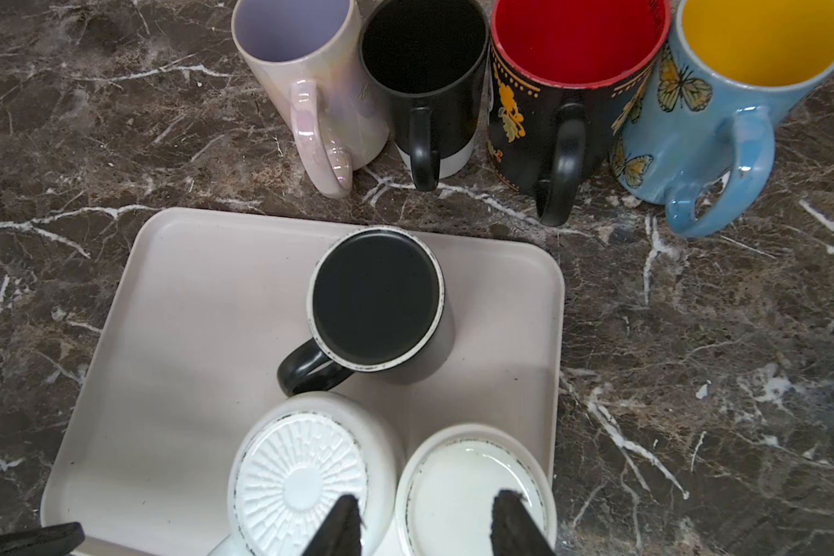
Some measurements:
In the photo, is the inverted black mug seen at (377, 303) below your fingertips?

No

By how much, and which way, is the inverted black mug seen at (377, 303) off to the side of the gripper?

Left: 2.5 cm

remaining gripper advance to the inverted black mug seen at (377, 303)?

About 11.9 cm

